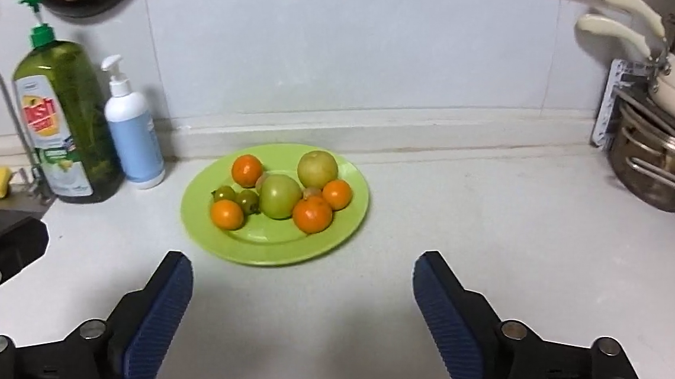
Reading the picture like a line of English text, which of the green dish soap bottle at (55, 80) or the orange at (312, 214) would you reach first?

The green dish soap bottle.

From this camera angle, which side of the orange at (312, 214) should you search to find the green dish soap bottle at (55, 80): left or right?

Left.

